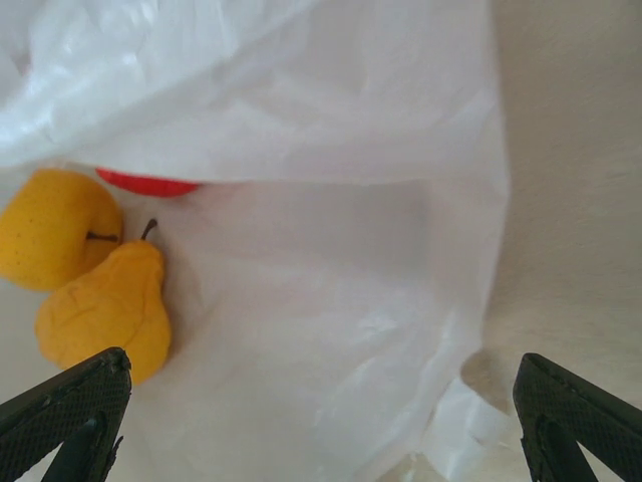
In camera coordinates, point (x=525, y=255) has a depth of 5.9 in.
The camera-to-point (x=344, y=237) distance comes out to 7.5 in.
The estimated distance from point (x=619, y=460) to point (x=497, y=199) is 4.4 in.
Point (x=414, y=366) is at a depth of 6.5 in.
